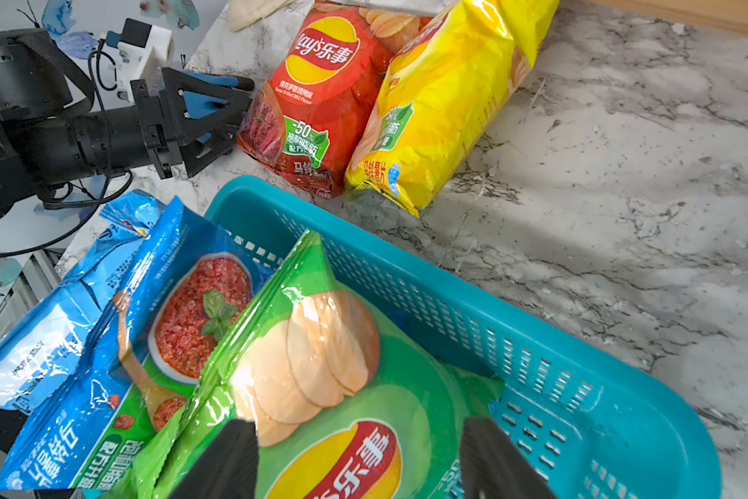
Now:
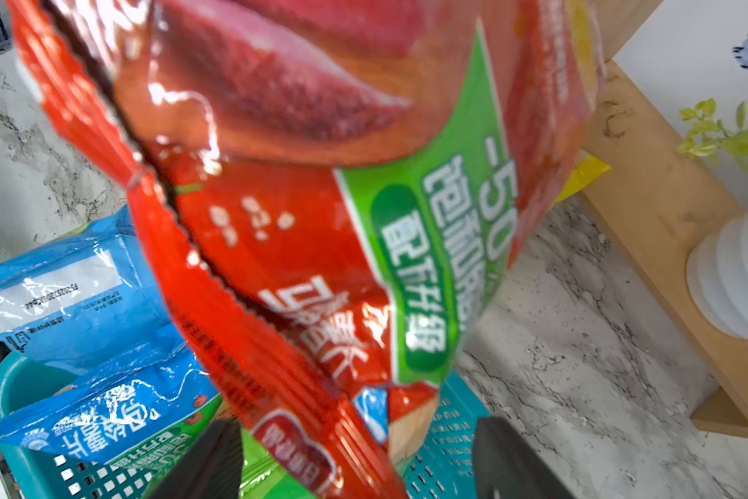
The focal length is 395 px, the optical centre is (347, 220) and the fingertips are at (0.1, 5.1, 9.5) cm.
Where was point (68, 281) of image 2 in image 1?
[36, 341]
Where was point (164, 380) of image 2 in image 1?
[83, 392]
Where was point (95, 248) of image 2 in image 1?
[49, 305]
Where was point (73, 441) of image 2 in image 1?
[37, 473]
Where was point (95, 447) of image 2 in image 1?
[53, 474]
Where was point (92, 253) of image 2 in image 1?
[48, 310]
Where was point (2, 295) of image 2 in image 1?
out of view
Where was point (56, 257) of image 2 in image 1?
[24, 326]
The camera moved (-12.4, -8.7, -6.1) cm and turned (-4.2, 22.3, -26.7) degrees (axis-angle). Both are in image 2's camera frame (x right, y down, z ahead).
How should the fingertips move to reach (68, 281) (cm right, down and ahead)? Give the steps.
In image 1: (36, 341)
Lens distortion: small
With the camera's turn undone = (36, 341) rotated by (4.2, -22.3, 26.7) degrees = (-378, 81)
Parallax in x = -378 - 68 = -446 px
Pixels from centre = -378 - 347 = -725 px
Depth = (focal length * move right - pixels from centre * move ahead) / parallax = (395 * (-12.4) - (-725) * (-6.1)) / (-446) = (-4898 - 4422.5) / (-446) = -9320.5 / (-446) = 20.9 cm
Right of the camera ~ -14.8 cm
Down from the camera ~ 3.0 cm
Offset = (right, down, depth) - fingertips = (-14.8, 3.0, 20.9) - (0.1, 5.1, 9.5) = (-14.9, -2.1, 11.4) cm
Would the fingertips close on that exact spot? no
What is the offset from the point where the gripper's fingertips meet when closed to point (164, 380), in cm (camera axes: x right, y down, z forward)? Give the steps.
In image 1: (83, 392)
Lens distortion: small
With the camera's turn undone = (83, 392) rotated by (4.2, -22.3, 26.7) degrees = (-308, 189)
Parallax in x = -308 - 164 = -472 px
Pixels from centre = -308 - 347 = -655 px
Depth = (focal length * move right - pixels from centre * move ahead) / parallax = (395 * (-12.4) - (-655) * (-6.1)) / (-472) = (-4898 - 3995.5) / (-472) = -8893.5 / (-472) = 18.8 cm
Right of the camera ~ -8.8 cm
Down from the camera ~ 7.2 cm
Offset = (right, down, depth) - fingertips = (-8.8, 7.2, 18.8) - (0.1, 5.1, 9.5) = (-8.9, 2.1, 9.3) cm
Would the fingertips close on that exact spot? no
